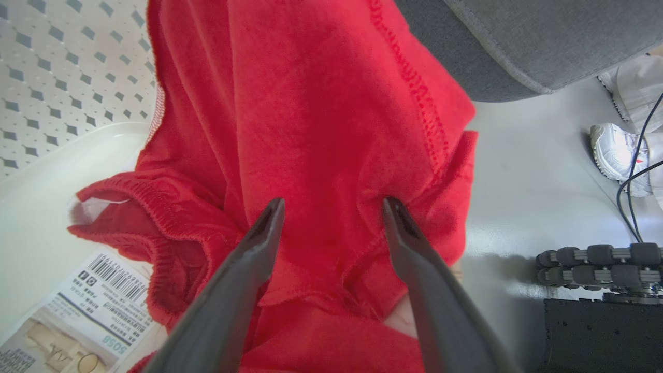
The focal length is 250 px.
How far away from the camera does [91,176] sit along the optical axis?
172 millimetres

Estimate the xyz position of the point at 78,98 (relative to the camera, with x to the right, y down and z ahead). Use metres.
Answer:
(-0.153, -0.059, 0.140)

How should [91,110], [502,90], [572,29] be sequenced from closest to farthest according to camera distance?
[91,110], [572,29], [502,90]

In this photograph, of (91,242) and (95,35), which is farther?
(91,242)

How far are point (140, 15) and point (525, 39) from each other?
26.7 cm

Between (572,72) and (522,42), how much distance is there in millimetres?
58

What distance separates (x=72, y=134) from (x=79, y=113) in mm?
19

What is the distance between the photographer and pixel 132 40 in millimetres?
122

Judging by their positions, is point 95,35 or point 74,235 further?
point 74,235

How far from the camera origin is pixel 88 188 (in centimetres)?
16.4

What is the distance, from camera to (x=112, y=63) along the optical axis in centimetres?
13.0

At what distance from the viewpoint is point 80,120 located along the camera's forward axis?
151 mm

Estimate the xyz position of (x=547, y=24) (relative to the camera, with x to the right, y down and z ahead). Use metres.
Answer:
(0.165, -0.134, 0.183)

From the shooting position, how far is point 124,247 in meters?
0.172

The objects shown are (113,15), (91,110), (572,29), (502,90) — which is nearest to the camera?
(113,15)

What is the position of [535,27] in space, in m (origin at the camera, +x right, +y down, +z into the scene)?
(0.158, -0.134, 0.187)

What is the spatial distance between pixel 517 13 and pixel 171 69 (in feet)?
0.819

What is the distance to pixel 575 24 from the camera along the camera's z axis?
17.5cm

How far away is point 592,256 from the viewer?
0.739 ft

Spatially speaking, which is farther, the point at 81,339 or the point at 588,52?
the point at 588,52

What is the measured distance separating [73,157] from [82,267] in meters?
0.077

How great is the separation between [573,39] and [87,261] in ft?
1.314

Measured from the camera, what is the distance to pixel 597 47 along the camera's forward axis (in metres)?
0.184
